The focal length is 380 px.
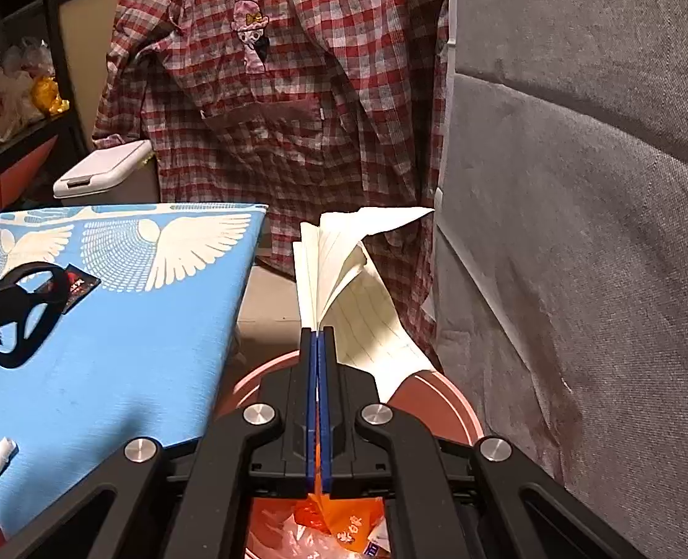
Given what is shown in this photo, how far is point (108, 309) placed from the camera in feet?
1.251

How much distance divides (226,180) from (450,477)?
0.895 metres

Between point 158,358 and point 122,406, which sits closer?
point 122,406

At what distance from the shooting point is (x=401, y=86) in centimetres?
43.1

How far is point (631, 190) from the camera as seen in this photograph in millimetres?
142

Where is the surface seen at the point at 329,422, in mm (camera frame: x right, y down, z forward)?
(-3, 33, 85)

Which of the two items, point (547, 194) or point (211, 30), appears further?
point (211, 30)

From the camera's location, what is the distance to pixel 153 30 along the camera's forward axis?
60.9 centimetres

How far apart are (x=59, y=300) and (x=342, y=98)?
0.476 meters

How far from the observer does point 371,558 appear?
392 millimetres

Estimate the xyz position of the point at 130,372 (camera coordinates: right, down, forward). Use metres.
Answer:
(-0.194, 0.090, 0.306)

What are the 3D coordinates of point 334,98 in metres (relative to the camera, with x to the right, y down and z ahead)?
(-0.011, -0.271, 0.527)

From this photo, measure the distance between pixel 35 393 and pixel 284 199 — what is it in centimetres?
64.4

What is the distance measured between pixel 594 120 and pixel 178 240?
488 millimetres

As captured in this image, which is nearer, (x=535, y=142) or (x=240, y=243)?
(x=535, y=142)

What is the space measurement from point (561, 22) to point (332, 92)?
0.469 metres

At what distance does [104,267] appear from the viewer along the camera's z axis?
44.7 cm

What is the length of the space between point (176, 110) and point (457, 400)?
0.847 metres

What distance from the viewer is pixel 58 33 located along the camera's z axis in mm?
588

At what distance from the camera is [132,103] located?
2.383ft

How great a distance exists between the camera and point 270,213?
2.849 ft

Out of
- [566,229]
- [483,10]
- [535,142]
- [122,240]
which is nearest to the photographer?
[566,229]

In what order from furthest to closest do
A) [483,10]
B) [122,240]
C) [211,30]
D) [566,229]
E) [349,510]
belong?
[211,30], [122,240], [349,510], [483,10], [566,229]
